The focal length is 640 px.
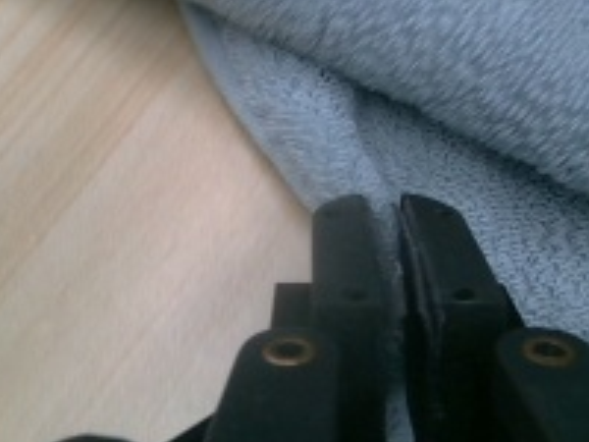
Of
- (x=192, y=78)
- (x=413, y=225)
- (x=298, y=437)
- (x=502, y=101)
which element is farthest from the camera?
(x=192, y=78)

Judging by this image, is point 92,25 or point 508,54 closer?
point 508,54

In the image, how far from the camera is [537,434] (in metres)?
0.061

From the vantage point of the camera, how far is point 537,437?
61 mm

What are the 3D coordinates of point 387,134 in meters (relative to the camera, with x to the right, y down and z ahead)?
(0.019, -0.018, 0.130)

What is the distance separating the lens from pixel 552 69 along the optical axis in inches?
4.78

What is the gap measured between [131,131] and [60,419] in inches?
2.40

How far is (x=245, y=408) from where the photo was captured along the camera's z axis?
0.065 m

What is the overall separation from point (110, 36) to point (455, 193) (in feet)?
0.291

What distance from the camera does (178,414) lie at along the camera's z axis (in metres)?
0.115

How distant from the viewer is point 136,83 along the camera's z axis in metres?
0.144

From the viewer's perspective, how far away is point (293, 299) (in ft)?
0.298

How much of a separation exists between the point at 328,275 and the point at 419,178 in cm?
4.7

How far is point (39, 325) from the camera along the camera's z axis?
12.1 cm

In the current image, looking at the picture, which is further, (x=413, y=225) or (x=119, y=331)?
(x=119, y=331)

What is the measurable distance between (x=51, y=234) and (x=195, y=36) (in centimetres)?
5.2

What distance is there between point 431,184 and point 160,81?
0.204 ft

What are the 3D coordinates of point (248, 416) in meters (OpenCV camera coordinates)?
(-0.004, 0.019, 0.064)

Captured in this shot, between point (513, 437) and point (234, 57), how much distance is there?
94 millimetres

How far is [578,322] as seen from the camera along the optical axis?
0.335ft

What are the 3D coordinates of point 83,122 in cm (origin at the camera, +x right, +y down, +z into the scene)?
(-4.6, -2.2, 14.1)

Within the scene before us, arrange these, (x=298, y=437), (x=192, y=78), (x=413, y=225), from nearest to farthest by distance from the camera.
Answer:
(x=298, y=437)
(x=413, y=225)
(x=192, y=78)
